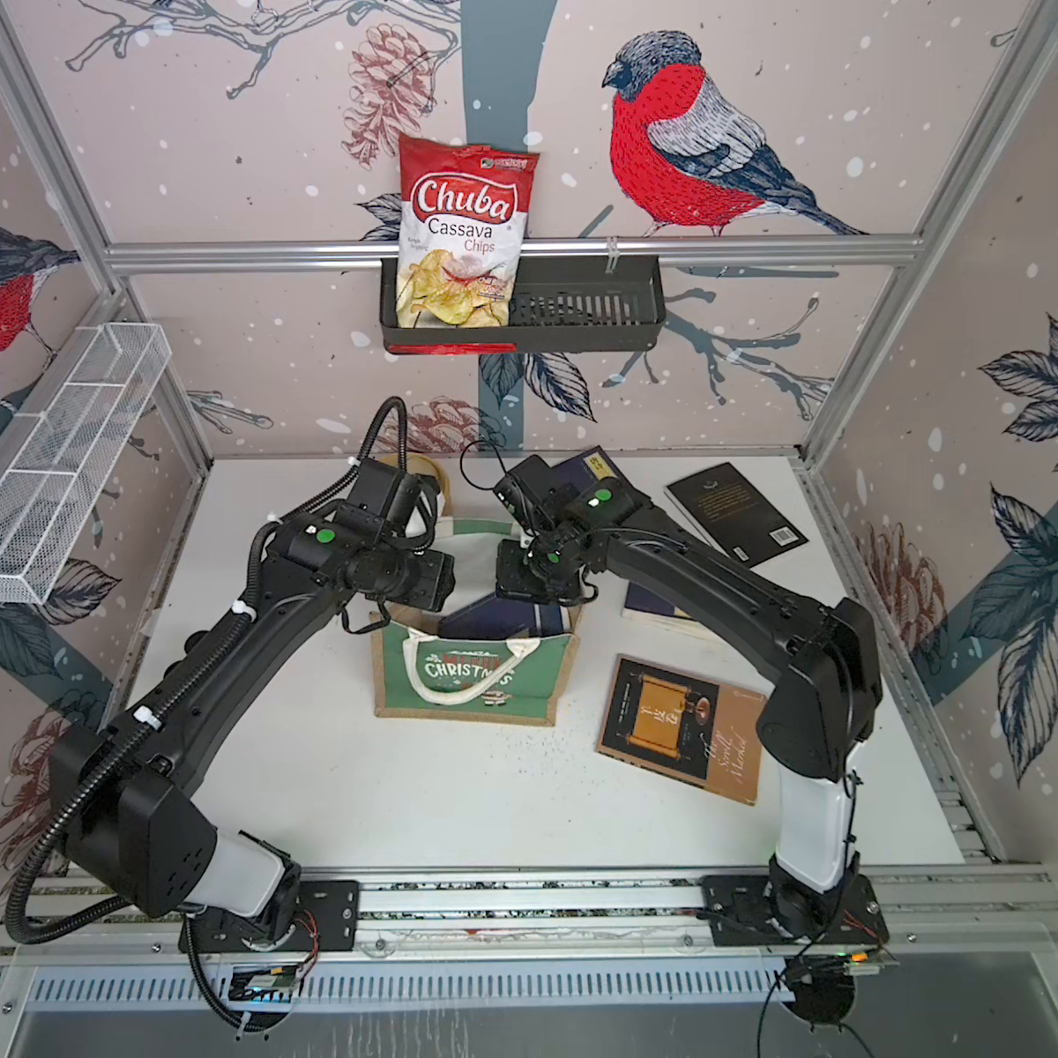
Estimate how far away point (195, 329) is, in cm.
107.0
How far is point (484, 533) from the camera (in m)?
0.866
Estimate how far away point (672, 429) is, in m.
1.243
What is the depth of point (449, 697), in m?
0.810
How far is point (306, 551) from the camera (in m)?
0.539
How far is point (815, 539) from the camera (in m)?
1.109
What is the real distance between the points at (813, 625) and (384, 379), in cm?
84.2
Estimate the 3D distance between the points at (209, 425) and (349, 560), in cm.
82.1
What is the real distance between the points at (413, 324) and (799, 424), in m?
0.787
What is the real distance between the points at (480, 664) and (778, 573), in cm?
55.7
